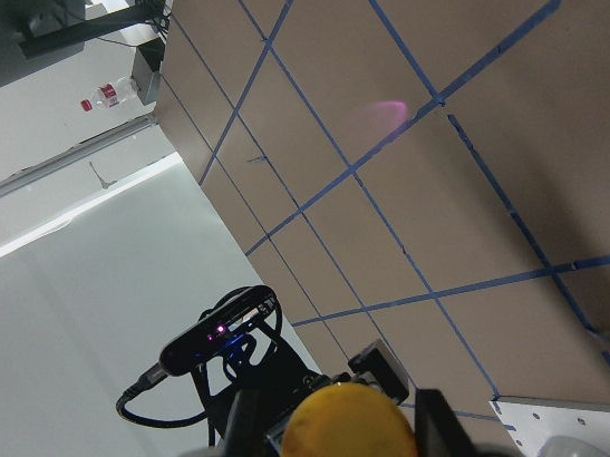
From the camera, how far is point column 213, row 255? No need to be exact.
2.44 metres

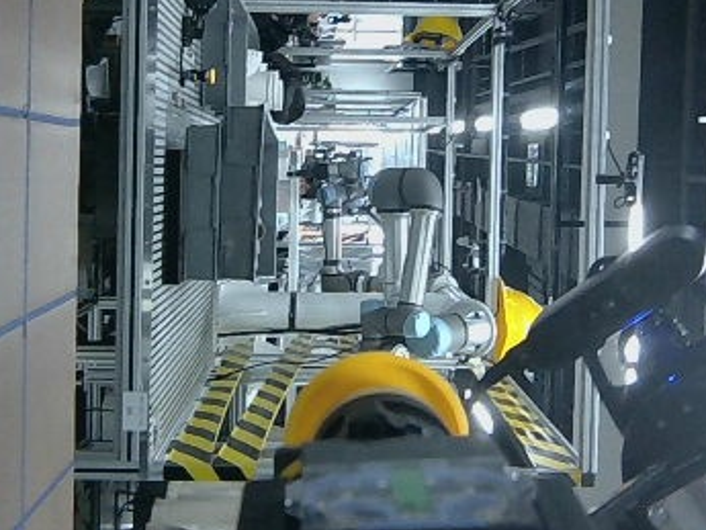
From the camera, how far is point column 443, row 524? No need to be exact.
0.13 metres

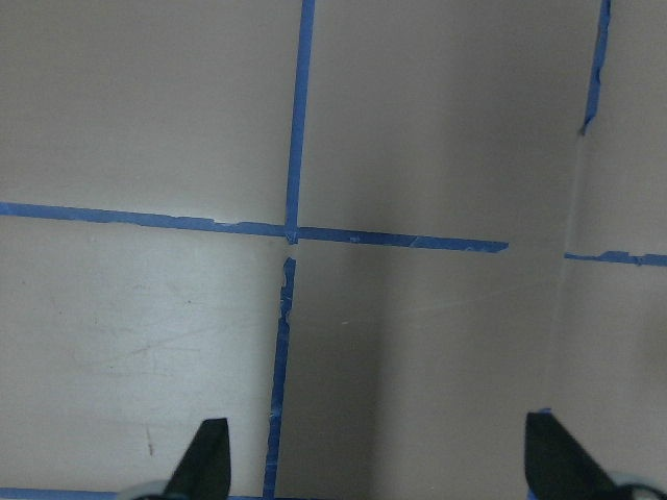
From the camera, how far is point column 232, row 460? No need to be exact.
0.42 metres

